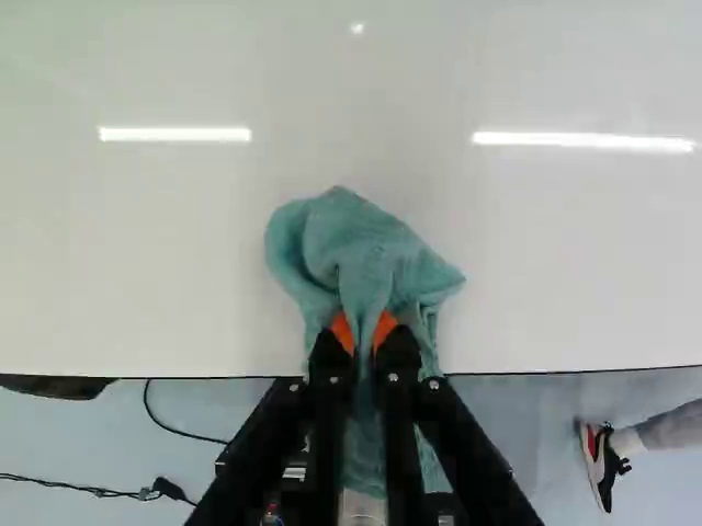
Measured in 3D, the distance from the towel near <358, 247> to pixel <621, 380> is 139.9 centimetres.
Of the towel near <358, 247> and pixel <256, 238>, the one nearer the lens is the towel near <358, 247>.
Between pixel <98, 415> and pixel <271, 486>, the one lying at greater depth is pixel <98, 415>.
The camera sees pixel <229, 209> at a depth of 22.9 centimetres.
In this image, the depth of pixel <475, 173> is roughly 22.9 centimetres.
